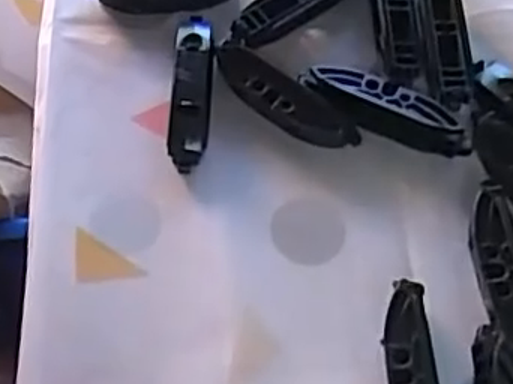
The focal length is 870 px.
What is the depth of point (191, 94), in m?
0.410
